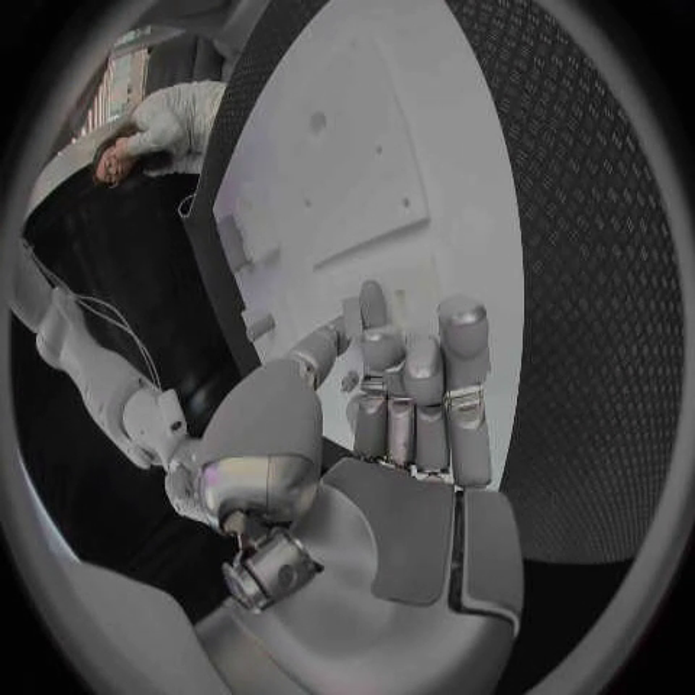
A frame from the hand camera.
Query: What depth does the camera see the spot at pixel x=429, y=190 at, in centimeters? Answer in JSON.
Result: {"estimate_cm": 9.5}
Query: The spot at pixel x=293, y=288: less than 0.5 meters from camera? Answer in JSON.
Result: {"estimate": true}
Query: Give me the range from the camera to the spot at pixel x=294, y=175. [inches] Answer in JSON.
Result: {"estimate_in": 5.5}
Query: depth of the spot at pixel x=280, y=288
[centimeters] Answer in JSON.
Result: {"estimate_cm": 22.4}
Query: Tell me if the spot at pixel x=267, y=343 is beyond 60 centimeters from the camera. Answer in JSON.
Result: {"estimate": false}
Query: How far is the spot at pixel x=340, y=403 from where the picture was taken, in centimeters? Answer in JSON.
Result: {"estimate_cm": 24.1}
